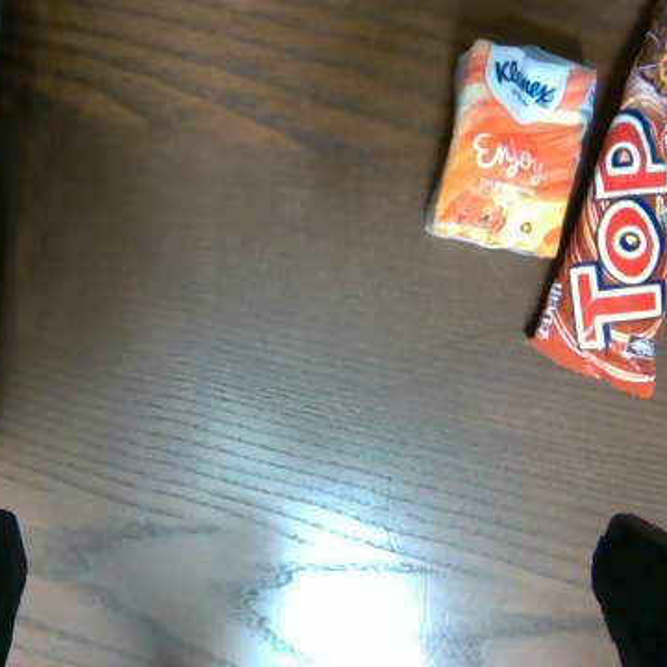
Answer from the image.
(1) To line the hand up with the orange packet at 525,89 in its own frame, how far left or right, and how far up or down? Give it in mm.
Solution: 84 mm right, then 56 mm up
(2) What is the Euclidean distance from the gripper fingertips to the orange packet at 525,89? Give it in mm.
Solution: ~200 mm
